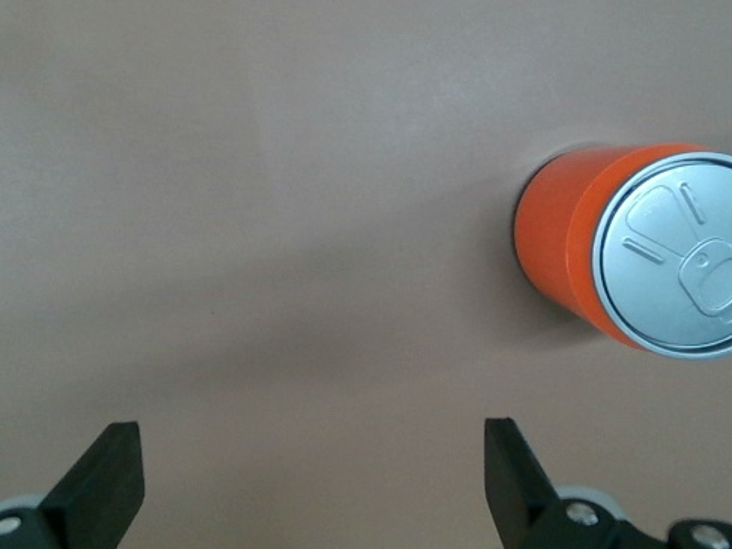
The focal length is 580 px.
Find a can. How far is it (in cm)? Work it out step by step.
Position in the image: (668, 244)
Opposite edges: (630, 345), (687, 144)
Span in pixels = √((687 − 630)² + (345 − 144)²) = 209 px
True span ≈ 16.3 cm
Distance = focal length × true span / span in pixels = 580 × 16.3 / 209 = 45.2 cm
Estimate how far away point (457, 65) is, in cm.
63.5
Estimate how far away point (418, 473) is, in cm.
68.6
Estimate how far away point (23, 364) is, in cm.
67.8
